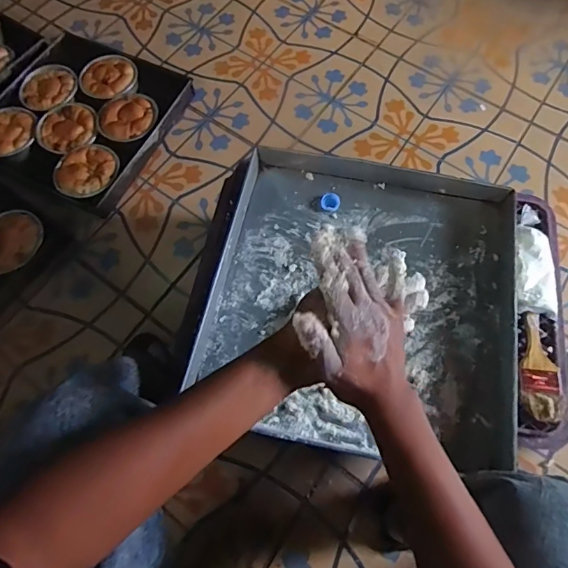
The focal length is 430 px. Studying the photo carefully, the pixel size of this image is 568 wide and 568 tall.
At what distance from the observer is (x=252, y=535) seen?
0.904 metres

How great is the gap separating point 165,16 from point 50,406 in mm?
1265

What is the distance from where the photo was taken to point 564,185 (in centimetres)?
105.1

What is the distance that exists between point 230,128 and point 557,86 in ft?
3.116

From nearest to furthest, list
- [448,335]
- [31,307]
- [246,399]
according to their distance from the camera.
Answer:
[246,399] < [448,335] < [31,307]

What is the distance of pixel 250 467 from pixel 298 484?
101mm

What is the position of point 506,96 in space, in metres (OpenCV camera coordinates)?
(0.636, -0.535, 1.111)

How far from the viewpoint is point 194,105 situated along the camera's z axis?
3.794 feet

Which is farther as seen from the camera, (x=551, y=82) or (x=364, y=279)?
(x=551, y=82)

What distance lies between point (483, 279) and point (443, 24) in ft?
3.253

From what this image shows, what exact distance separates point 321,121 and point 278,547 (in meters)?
0.971

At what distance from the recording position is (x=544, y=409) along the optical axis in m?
0.632

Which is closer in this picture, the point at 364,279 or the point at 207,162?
the point at 364,279

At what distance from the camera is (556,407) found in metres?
0.636

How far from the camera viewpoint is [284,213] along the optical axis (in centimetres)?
75.9

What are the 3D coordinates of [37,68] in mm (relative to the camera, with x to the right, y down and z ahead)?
(-685, -608, 1158)

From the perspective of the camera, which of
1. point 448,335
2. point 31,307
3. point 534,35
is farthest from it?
point 534,35

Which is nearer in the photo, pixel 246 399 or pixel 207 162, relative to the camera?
pixel 246 399

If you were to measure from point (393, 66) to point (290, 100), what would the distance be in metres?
0.332

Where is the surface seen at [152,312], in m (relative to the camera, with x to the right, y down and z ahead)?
(-0.298, 0.054, 1.035)

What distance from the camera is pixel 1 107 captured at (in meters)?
1.143

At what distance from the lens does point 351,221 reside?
751 mm

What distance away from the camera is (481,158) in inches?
42.61
